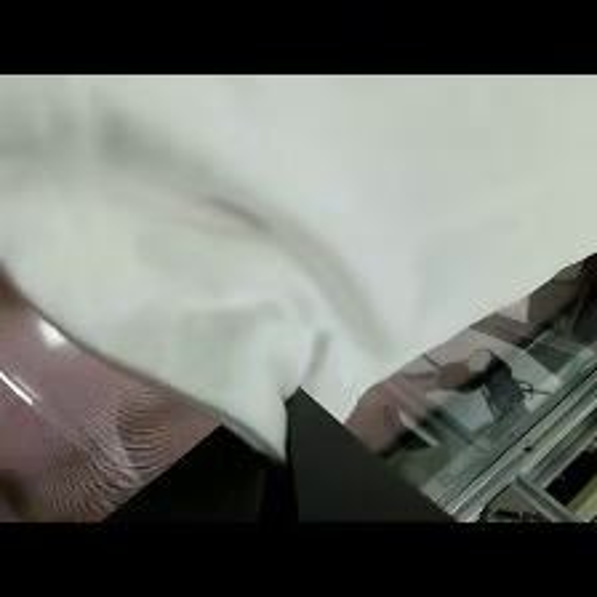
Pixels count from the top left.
Could you estimate how far pixel (x=497, y=502) is from the camera?
A: 167 centimetres
B: 53 centimetres
C: 298 centimetres
D: 94 centimetres
B
Is the camera closer to pixel (x=446, y=491) than to pixel (x=553, y=457)?
A: Yes
B: No
A
What depth does the camera see pixel (x=526, y=419) at?
A: 101 centimetres
B: 55 centimetres
B
Tell me how far into the scene pixel (x=558, y=505) sits, measured from the camera.
A: 13 centimetres
B: 51 centimetres
C: 100 centimetres
D: 26 centimetres
B
From the camera, how far is pixel (x=510, y=462)?
A: 87 centimetres
B: 55 centimetres
B
distance pixel (x=542, y=419) and pixel (x=553, y=457)
A: 4 centimetres
B: 8 centimetres
B
